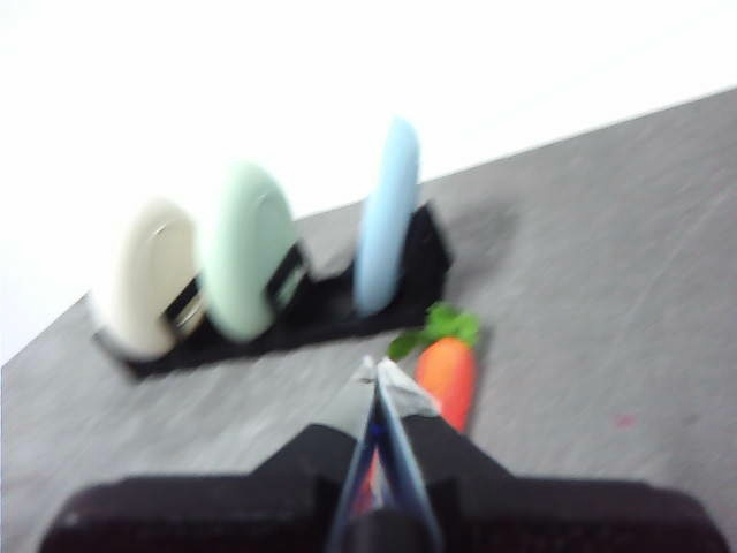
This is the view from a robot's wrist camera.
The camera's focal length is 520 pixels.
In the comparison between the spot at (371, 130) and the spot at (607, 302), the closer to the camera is the spot at (607, 302).
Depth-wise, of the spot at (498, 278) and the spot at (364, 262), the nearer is the spot at (364, 262).
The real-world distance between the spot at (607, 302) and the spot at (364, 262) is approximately 20.0 cm.
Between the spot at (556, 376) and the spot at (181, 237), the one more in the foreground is the spot at (556, 376).
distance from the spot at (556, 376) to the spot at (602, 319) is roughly 6.6 cm
